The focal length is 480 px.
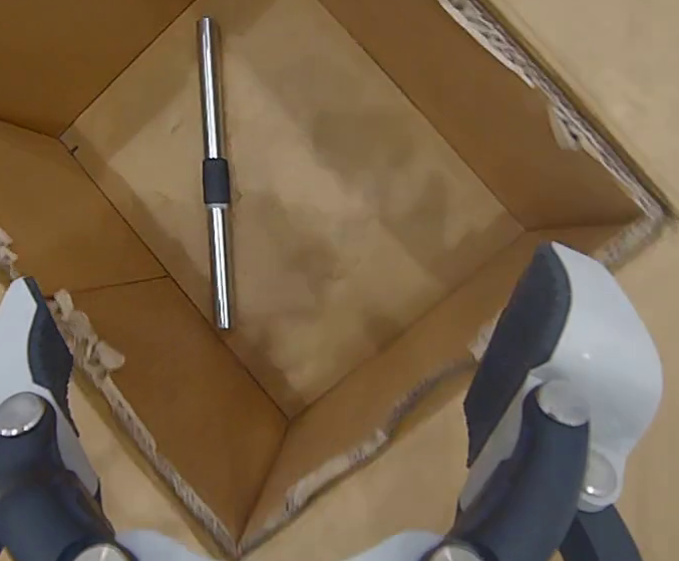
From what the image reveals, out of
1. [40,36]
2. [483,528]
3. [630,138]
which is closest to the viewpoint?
[483,528]

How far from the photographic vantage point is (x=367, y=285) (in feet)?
1.173

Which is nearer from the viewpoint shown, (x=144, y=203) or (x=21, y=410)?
(x=21, y=410)

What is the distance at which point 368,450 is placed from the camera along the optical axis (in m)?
0.209

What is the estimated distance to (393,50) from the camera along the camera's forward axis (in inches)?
11.38

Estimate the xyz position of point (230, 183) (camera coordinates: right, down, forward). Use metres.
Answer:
(-0.083, -0.069, 0.354)

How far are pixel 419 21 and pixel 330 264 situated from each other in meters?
0.182

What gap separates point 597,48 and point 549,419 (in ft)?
0.529

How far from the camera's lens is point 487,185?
34.1 centimetres

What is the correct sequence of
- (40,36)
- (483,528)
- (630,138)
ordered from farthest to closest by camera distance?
(40,36), (630,138), (483,528)

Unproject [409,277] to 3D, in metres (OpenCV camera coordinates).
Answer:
(0.049, 0.001, 0.355)

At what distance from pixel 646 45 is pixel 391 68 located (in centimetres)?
17.7

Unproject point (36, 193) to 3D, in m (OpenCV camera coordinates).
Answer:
(-0.184, -0.050, 0.275)

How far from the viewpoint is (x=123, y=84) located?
0.351 m

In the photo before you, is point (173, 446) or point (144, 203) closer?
point (173, 446)

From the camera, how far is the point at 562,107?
0.188 m

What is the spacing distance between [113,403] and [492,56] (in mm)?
222

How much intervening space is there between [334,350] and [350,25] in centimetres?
23.2

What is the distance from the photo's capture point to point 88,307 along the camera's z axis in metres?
0.245

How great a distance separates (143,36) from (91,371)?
25.3 cm

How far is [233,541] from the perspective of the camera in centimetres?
22.0

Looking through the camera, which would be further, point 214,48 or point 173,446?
point 214,48

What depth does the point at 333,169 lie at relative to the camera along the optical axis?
349 mm
